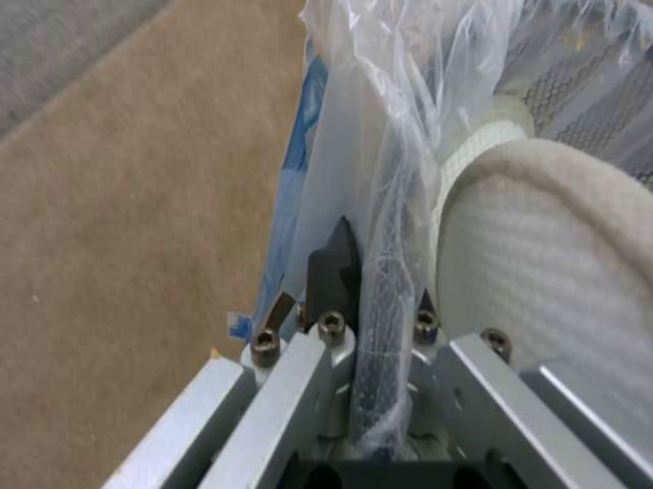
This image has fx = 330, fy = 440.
Need depth of the surface at (100,275) from the camera. Roughly 43.5 centimetres from the viewpoint.
Guess how far the surface at (167,81) is from the lens. 57.9 centimetres or so.
Could you figure out which of the surface at (260,37) and the surface at (98,233) is farther away? The surface at (260,37) lies farther out.
So is the surface at (256,110) further from the camera than 98 centimetres, would you say? Yes or no? no
What is the direct line distance between the surface at (260,37) and the surface at (214,36)? Roughly 10.0 centimetres.
